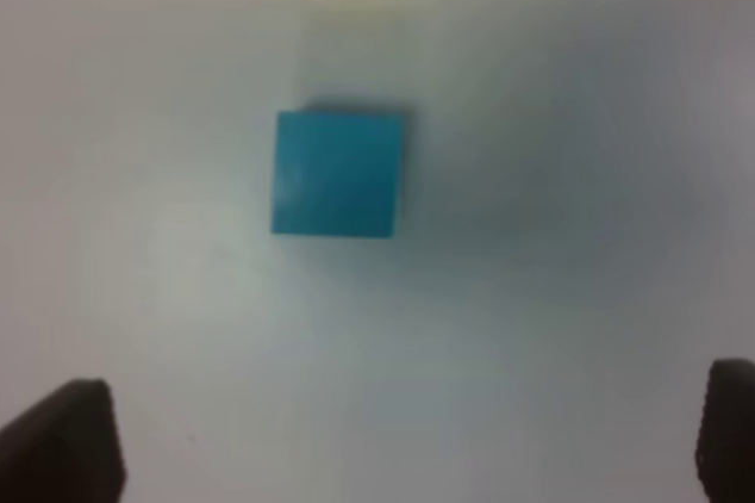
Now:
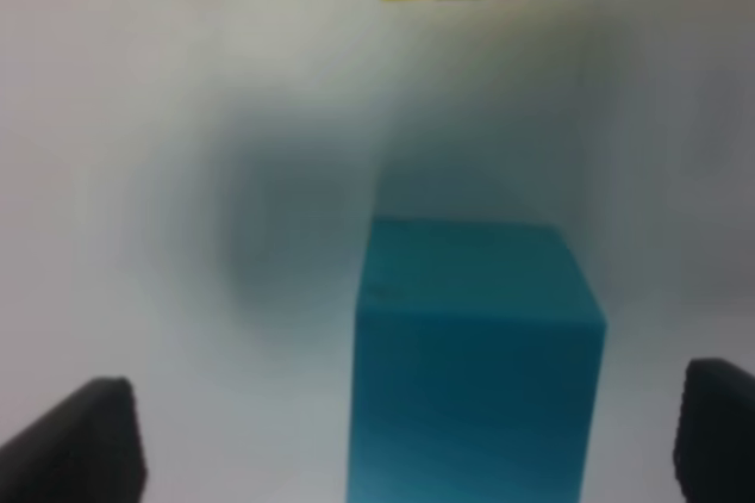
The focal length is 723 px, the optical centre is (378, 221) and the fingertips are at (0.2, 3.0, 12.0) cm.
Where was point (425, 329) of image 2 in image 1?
[315, 129]
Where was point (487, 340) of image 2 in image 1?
[345, 135]
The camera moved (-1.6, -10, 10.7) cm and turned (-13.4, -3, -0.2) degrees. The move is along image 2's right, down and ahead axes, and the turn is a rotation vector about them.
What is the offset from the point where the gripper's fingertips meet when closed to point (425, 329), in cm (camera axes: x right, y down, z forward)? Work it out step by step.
Match in image 1: (315, 129)
Lens distortion: small
Without the rotation = (315, 129) rotated by (13.4, 3, 0.2) degrees = (351, -51)
Parallax in y = -51 − 329 = -380 px
Pixels from centre = -51 − 221 = -272 px
Depth = (focal length × move down − pixels from centre × move ahead) / parallax = (723 × (-10) − (-272) × 10.7) / (-380) = (-7230 − (-2910.4)) / (-380) = -4319.6 / (-380) = 11.4 cm
Right of the camera = (x − centre x) × depth / focal length = (425 − 378) × 11.4 / 723 = 0.7 cm
Down from the camera = (y − centre y) × depth / focal length = (329 − 221) × 11.4 / 723 = 1.7 cm
From the fingertips = (right, down, depth) − fingertips = (0.7, 1.7, 11.4) − (0.2, 3.0, 12.0) = (0.5, -1.3, -0.6) cm
Is that point where the fingertips would close? maybe
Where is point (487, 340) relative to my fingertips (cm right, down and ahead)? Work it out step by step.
Match in image 1: (345, 135)
Lens distortion: small
Without the rotation = (345, 135) rotated by (13.4, 3, 0.2) degrees = (383, -45)
Parallax in y = -45 − 340 = -385 px
Pixels from centre = -45 − 221 = -266 px
Depth = (focal length × move down − pixels from centre × move ahead) / parallax = (723 × (-10) − (-266) × 10.7) / (-385) = (-7230 − (-2846.2)) / (-385) = -4383.8 / (-385) = 11.4 cm
Right of the camera = (x − centre x) × depth / focal length = (487 − 378) × 11.4 / 723 = 1.7 cm
Down from the camera = (y − centre y) × depth / focal length = (340 − 221) × 11.4 / 723 = 1.9 cm
From the fingertips = (right, down, depth) − fingertips = (1.7, 1.9, 11.4) − (0.2, 3.0, 12.0) = (1.5, -1.1, -0.6) cm
Is that point where the fingertips would close? maybe
